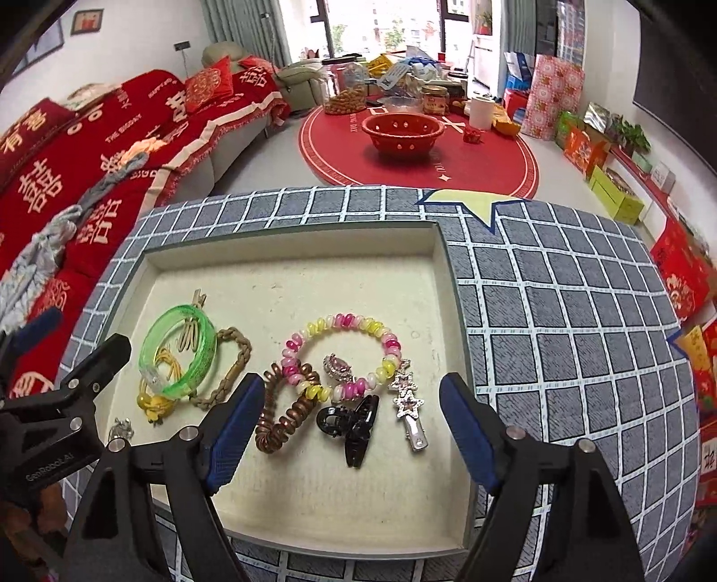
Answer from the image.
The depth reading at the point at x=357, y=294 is 8.1 inches.
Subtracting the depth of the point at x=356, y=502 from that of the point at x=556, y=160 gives 48.4 inches.
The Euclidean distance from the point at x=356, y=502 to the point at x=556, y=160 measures 88.4 inches.
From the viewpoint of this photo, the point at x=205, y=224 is 11.8 inches away.
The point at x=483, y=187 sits 18.4 inches from the camera.
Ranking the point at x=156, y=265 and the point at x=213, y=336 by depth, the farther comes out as the point at x=156, y=265.
